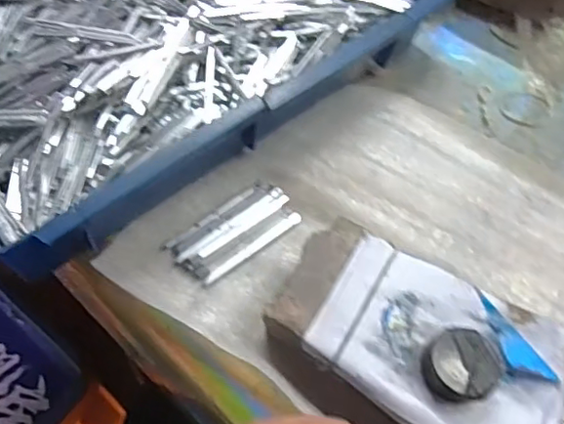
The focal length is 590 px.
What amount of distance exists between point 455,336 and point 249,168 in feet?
0.626

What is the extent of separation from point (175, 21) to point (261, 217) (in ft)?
0.577

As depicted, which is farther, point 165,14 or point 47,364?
point 47,364

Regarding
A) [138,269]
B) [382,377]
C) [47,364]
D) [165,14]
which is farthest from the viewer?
[47,364]

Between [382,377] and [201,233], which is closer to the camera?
[382,377]

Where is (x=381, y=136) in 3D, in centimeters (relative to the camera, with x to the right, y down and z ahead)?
(7.6, -6.1, 48.2)

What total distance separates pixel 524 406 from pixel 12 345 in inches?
20.38

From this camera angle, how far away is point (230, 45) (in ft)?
1.560

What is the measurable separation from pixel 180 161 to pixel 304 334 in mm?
139

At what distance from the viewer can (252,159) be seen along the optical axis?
47.5 cm

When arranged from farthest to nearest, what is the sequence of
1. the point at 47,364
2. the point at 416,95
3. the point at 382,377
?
the point at 47,364
the point at 416,95
the point at 382,377

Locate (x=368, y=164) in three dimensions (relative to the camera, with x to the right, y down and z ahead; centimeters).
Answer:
(6.5, -3.8, 47.2)

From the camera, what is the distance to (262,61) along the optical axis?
1.566 feet

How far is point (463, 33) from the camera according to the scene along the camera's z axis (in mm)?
563

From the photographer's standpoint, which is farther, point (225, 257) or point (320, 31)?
point (320, 31)

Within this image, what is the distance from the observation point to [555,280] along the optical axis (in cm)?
45.5

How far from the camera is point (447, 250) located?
1.489 feet

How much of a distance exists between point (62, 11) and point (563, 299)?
43.6 cm

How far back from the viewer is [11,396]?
24.72 inches

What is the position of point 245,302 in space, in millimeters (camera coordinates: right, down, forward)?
(-27, 63, 428)

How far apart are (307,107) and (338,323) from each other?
192mm

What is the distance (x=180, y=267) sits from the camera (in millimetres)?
432

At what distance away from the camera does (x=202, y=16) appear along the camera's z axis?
1.568 ft
